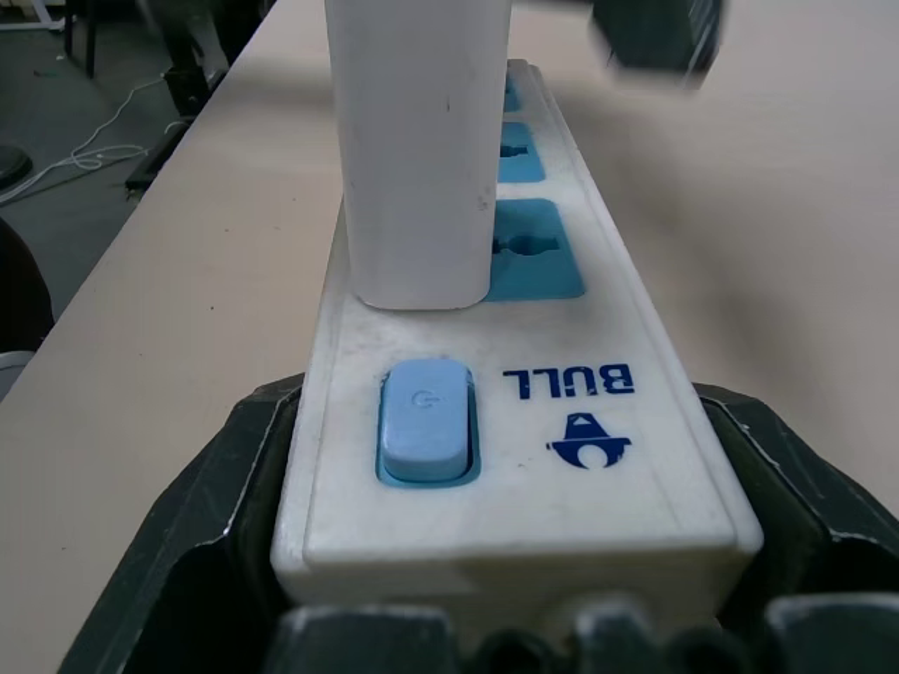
<question>I'm about to grab the switch located at (x=426, y=420). How wide is it? Use a full sentence.</question>
<answer>The width of the switch located at (x=426, y=420) is 1.1 centimetres.</answer>
<question>Estimate depth: the switch located at (x=426, y=420). Use a full sentence.</question>
<answer>Along the camera's viewing axis, the switch located at (x=426, y=420) is 6.8 centimetres out.</answer>
